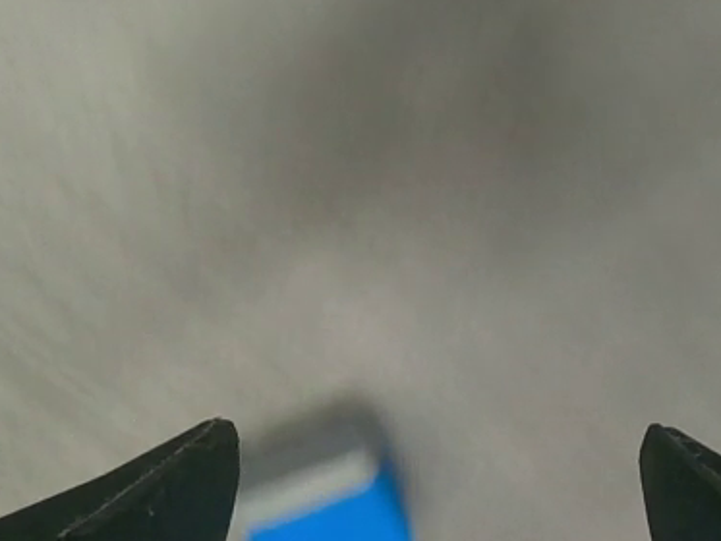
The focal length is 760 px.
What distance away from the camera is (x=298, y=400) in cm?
22.2

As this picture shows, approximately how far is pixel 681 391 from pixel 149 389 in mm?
160

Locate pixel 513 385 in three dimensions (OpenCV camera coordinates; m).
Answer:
(0.046, 0.035, 0.223)

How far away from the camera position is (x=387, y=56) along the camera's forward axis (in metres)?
0.187

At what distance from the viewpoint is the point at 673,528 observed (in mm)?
117

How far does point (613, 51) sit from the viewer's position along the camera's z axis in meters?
0.187

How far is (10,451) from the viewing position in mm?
225

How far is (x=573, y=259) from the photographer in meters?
0.208

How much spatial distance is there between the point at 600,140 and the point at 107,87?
121 millimetres

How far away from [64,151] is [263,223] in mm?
49

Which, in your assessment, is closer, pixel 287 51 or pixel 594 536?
pixel 287 51

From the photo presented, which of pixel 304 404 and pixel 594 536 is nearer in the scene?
pixel 304 404

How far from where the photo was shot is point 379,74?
0.617 ft

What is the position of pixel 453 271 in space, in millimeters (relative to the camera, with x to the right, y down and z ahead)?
(26, 0, 208)

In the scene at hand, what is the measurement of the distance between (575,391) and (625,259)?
0.044 m

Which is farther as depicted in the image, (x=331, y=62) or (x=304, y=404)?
(x=304, y=404)

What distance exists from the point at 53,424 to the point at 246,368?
0.189 feet

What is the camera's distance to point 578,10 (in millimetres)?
183

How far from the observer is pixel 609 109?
193 millimetres

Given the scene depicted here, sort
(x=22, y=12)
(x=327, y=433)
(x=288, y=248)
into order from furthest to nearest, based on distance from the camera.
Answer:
(x=327, y=433) → (x=288, y=248) → (x=22, y=12)

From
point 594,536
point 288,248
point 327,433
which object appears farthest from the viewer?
point 594,536

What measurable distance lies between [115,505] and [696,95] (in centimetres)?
16.9

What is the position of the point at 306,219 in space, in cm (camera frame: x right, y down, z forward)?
(-1.4, -1.3, 20.1)
